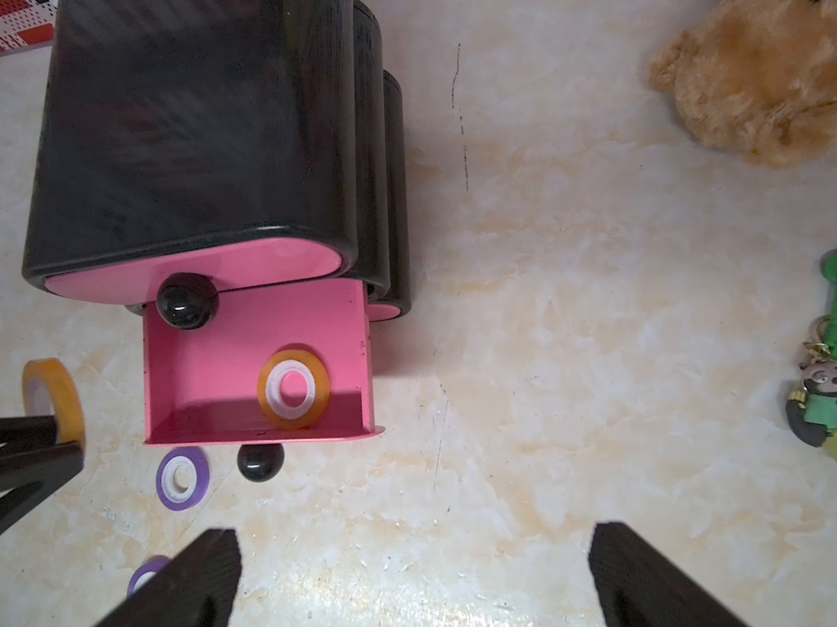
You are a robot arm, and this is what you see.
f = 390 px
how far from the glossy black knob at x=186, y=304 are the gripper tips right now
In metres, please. That's about 0.183 meters.
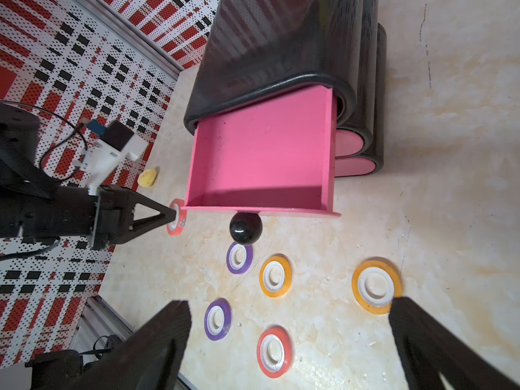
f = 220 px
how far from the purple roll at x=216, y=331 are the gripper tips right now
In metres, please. That's about 0.333 meters.
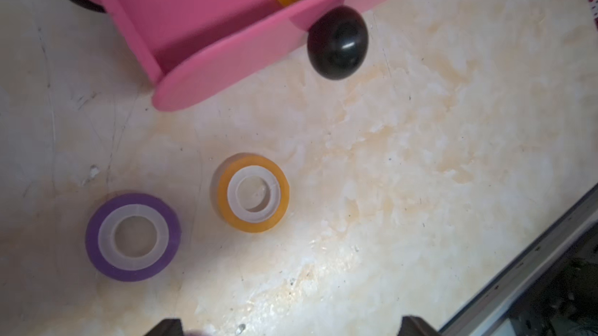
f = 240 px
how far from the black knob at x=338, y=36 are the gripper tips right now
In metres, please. That's about 0.121 meters.
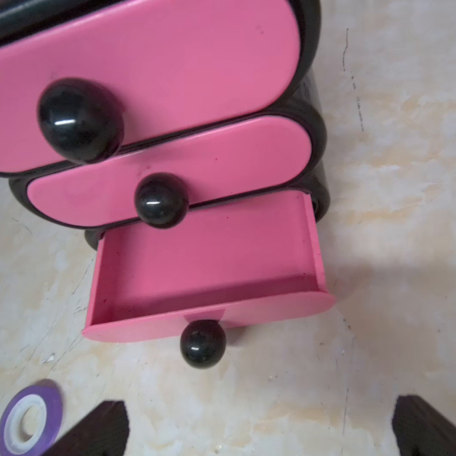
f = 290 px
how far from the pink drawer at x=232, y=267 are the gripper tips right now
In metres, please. That's about 0.147 meters.
